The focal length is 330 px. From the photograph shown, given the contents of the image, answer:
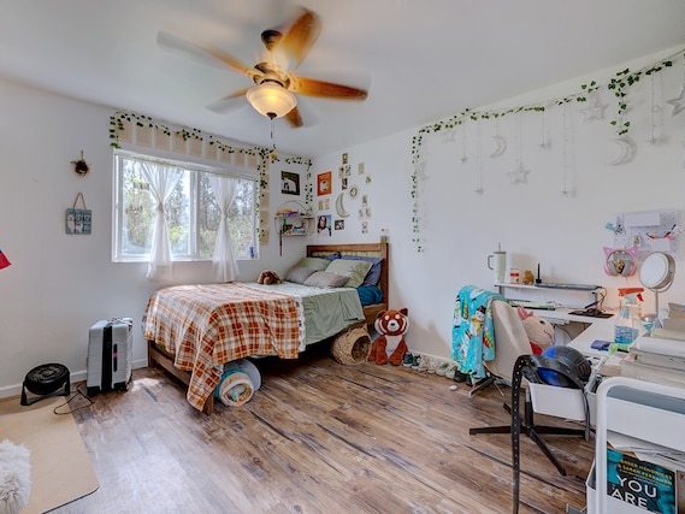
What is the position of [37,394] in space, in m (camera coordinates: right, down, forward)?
(-2.40, 1.09, 2.73)

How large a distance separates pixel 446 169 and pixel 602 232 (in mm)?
1502

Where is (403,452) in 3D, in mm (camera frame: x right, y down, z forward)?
(372, 1169, 1970)

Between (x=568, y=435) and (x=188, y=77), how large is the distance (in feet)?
12.1

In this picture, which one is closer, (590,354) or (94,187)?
(590,354)

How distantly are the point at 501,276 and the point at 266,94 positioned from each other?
7.72ft

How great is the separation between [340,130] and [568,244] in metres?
2.56

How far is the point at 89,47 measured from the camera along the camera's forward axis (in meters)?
2.31

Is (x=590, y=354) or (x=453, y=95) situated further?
(x=453, y=95)

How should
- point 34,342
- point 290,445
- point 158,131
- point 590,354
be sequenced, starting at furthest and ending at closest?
point 158,131, point 34,342, point 290,445, point 590,354

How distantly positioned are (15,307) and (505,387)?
4.23m

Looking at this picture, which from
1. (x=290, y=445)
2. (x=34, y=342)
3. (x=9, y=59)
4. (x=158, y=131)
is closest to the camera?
(x=290, y=445)

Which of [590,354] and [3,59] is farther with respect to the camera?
[3,59]

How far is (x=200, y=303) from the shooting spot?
2.68 metres

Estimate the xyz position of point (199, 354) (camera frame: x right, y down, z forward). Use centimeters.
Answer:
(-102, 70, 243)

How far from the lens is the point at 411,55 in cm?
230

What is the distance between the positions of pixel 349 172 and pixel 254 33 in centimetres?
238

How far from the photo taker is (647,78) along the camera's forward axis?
2.26 meters

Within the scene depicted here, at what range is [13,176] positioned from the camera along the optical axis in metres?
2.87

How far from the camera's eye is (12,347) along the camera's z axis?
113 inches

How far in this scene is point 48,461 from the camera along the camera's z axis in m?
1.94

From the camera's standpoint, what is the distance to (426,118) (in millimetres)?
3406

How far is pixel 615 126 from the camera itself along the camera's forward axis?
2402 millimetres
